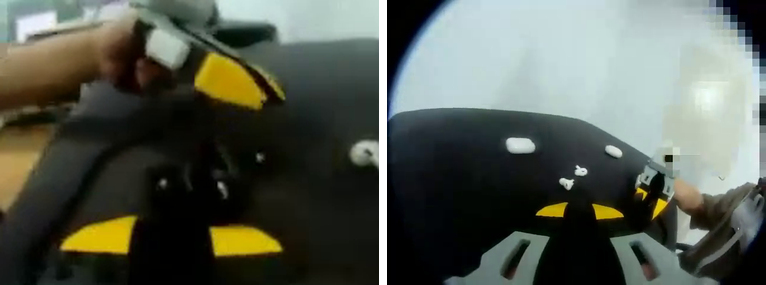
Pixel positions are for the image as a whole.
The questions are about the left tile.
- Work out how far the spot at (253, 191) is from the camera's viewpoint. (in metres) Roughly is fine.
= 0.17
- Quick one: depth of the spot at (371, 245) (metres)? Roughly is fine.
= 0.12
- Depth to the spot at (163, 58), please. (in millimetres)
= 217
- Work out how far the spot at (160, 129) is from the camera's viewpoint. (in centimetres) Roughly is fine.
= 28
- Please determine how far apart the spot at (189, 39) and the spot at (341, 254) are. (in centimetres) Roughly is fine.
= 18
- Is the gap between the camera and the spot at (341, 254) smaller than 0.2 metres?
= Yes.
